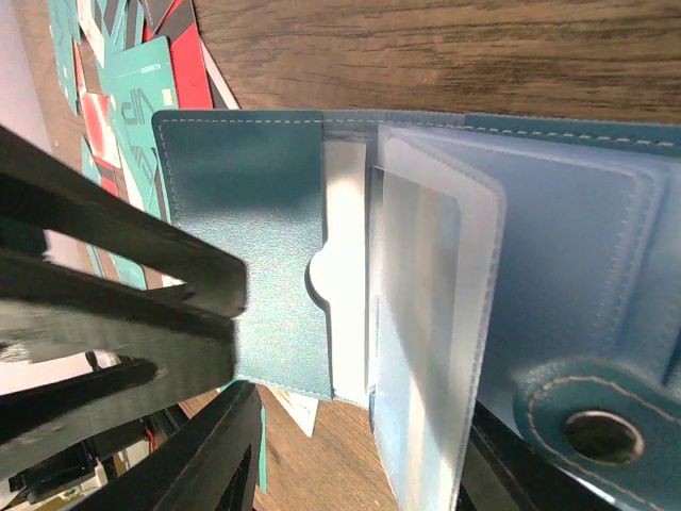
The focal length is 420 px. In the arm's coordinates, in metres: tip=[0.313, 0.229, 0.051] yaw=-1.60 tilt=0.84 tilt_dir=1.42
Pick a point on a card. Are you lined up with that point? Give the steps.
Card: pixel (178, 27)
Going straight down, the gripper lands at: (390, 378)
Error right in the picture ≈ -0.149 m
Error up in the picture ≈ 0.099 m
Picture right, in the arm's axes = (cos(yaw), sin(yaw)) = (cos(-1.60), sin(-1.60)) = (-0.029, -1.000)
Picture up, in the arm's axes = (-sin(yaw), cos(yaw)) = (1.000, -0.029)
Move = error right × picture right + error up × picture up = -0.149 × (-0.029, -1.000) + 0.099 × (1.000, -0.029) = (0.103, 0.146) m
New position = tip + move = (0.313, 0.229) + (0.103, 0.146) = (0.416, 0.375) m
Length of the move = √(0.103² + 0.146²) = 0.179 m
Lined up (within 0.02 m)? 0.179 ≥ 0.02, so no
